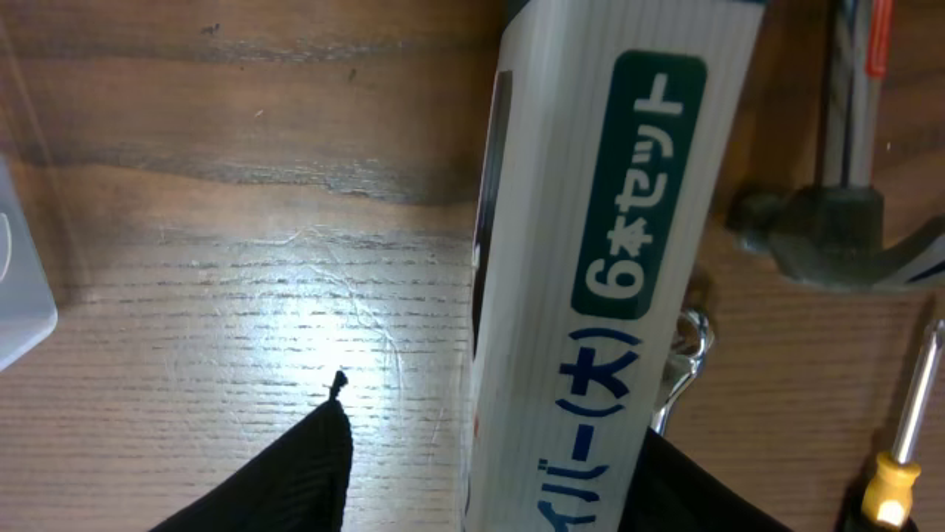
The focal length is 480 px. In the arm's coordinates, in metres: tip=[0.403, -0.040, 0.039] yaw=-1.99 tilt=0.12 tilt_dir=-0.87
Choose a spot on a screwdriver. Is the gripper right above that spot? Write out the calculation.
Screwdriver: pixel (888, 500)
Spot straight below the gripper: (459, 327)
Offset right in the image ≈ 0.140 m
Offset up in the image ≈ -0.058 m
Image right, in the arm's axes = (cos(yaw), sin(yaw)) = (cos(-1.99), sin(-1.99)) = (-0.407, -0.913)
Image up, in the arm's axes = (-sin(yaw), cos(yaw)) = (0.913, -0.407)
Move = offset right × image right + offset up × image up = 0.140 × (-0.407, -0.913) + (-0.058) × (0.913, -0.407) = (-0.110, -0.104) m
New position = tip + move = (0.403, -0.040) + (-0.110, -0.104) = (0.293, -0.144) m
Distance to move = √((-0.110)² + (-0.104)²) = 0.151 m
Lined up (within 0.02 m)? 0.151 ≥ 0.02, so no
